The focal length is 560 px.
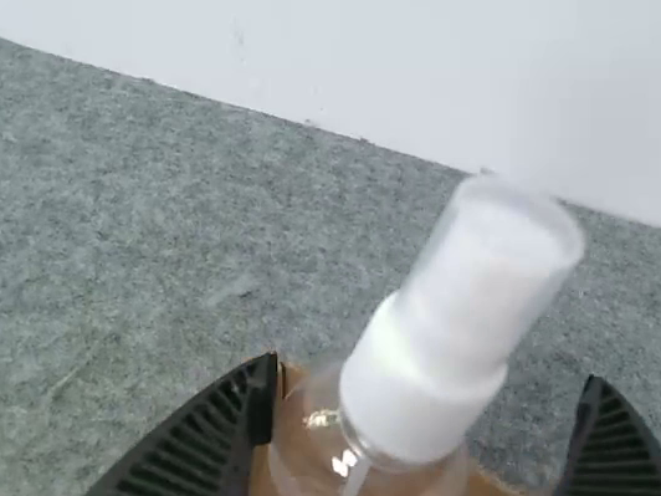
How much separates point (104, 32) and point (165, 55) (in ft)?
0.121

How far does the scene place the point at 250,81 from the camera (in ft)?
1.070

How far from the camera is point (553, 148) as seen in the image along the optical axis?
0.310 m

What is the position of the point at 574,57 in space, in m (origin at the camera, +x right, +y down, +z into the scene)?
(0.115, -0.090, 0.269)

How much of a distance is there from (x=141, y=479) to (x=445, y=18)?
0.251 meters

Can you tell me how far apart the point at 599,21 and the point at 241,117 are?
18.8 centimetres

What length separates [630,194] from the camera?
1.043 ft

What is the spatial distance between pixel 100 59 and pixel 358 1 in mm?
171

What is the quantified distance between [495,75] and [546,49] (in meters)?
0.027

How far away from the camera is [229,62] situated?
0.320 metres

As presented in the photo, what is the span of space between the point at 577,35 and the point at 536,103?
4.0 cm

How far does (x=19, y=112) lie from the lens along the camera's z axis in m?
0.316

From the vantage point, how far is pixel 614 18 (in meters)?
0.250

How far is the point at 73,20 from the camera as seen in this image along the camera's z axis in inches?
12.90

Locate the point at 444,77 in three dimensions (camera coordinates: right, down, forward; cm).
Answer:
(5.9, -8.9, 29.6)

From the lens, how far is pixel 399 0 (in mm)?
271

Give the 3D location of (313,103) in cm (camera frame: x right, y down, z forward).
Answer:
(-1.0, -8.3, 32.5)

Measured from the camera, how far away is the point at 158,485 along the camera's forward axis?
85 mm
